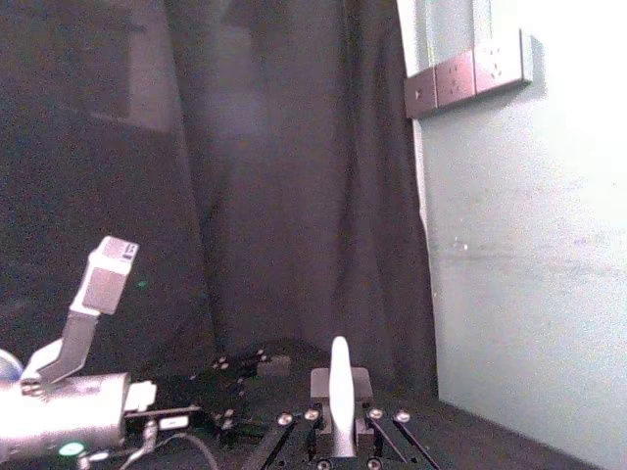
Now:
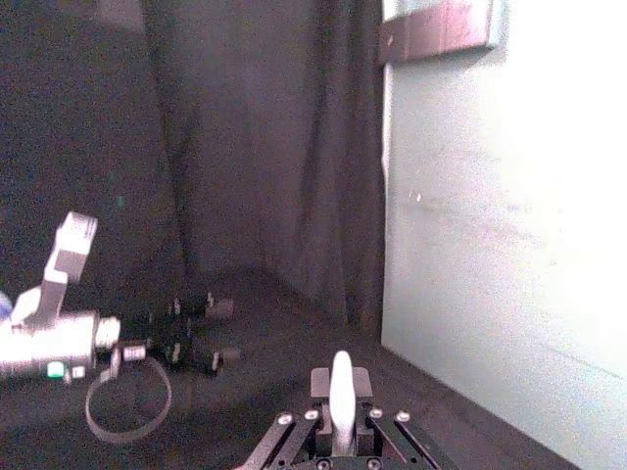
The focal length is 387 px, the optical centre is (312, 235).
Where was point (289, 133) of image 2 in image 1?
[321, 190]
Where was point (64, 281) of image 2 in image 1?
[95, 316]
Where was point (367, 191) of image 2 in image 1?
[407, 245]
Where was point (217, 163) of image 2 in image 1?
[248, 223]
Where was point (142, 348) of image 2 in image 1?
[184, 417]
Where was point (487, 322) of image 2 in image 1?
[573, 381]
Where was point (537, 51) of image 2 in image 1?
[579, 78]
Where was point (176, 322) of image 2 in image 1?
[224, 385]
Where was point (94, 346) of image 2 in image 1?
[123, 416]
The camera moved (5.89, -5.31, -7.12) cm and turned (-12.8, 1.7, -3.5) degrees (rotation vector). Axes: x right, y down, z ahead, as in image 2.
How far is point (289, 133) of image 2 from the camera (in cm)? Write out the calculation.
Same point in image 1: (321, 190)
Lens distortion: small
With the camera's turn undone = (321, 190) rotated by (12.8, -1.7, 3.5) degrees = (315, 99)
Disparity in y = 99 - 133 = -34 px
Pixels from centre = 99 - 235 = -136 px
Depth = (focal length * move down - pixels from centre * move ahead) / disparity = (387 * (-5.31) - (-136) * (-7.12)) / (-34) = (-2054.97 - 968.32) / (-34) = -3023.29 / (-34) = 88.9 cm
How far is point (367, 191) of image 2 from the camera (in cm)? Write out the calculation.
Same point in image 1: (407, 245)
Lens distortion: small
With the camera's turn undone = (407, 245) rotated by (12.8, -1.7, 3.5) degrees = (398, 163)
Disparity in x = 398 - 367 = 31 px
Pixels from centre = 398 - 312 = 86 px
Depth = (focal length * move right - pixels from centre * move ahead) / disparity = (387 * 5.89 - 86 * (-7.12)) / 31 = (2279.43 - (-612.32)) / 31 = 2891.75 / 31 = 93.3 cm
